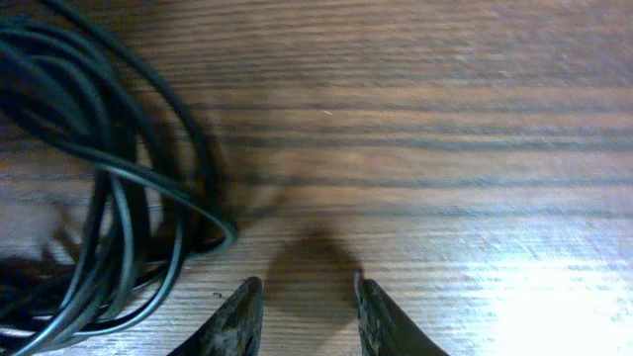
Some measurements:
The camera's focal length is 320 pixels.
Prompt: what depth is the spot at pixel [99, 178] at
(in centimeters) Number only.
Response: 9.4

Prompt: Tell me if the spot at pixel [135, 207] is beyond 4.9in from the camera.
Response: No

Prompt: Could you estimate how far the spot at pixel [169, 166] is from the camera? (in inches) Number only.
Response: 3.8

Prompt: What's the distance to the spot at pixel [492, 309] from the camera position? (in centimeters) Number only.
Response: 9.6

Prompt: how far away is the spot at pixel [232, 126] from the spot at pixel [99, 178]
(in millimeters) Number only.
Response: 42

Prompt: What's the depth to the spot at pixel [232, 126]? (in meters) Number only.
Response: 0.096

